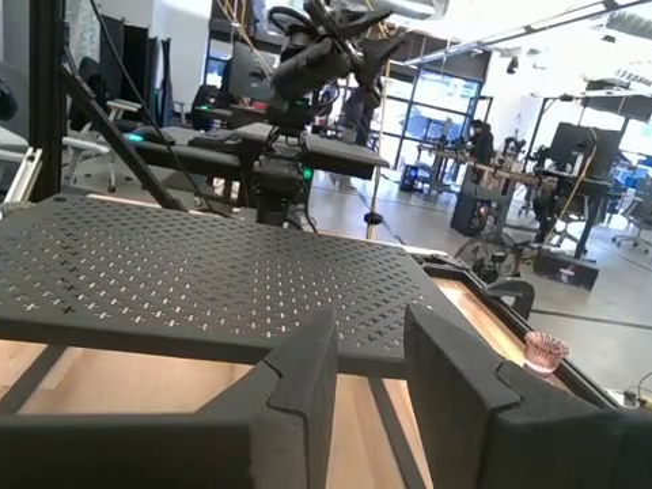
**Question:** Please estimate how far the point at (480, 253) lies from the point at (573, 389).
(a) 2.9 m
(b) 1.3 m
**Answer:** (a)

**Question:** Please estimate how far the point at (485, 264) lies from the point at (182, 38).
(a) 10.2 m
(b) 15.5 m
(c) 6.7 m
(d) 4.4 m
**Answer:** (d)

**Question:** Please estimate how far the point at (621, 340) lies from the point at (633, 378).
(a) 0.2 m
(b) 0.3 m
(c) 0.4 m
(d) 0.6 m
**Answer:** (d)

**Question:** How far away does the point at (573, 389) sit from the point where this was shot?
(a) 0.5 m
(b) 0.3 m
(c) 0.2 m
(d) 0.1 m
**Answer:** (a)

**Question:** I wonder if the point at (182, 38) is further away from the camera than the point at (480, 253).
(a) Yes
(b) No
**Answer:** (a)

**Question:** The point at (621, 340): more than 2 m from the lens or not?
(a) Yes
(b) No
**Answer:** (a)

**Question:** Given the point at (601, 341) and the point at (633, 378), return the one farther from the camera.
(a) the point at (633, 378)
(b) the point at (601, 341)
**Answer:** (b)

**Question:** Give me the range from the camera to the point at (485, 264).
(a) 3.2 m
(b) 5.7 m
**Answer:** (a)

